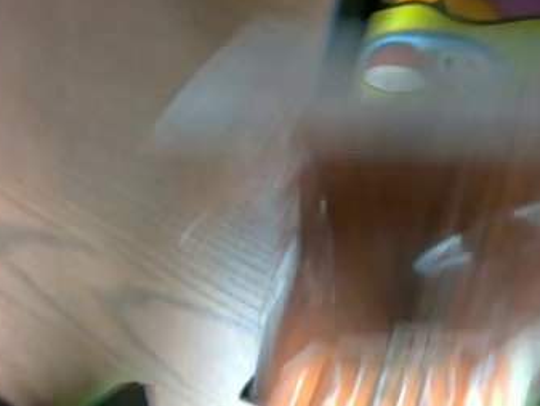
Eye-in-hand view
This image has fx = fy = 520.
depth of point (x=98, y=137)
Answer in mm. 294 mm.
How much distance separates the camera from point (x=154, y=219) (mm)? About 298 mm.
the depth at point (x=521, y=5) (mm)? It's 132 mm away.
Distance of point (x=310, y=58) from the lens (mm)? It's 223 mm away.
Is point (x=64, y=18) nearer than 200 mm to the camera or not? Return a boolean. false
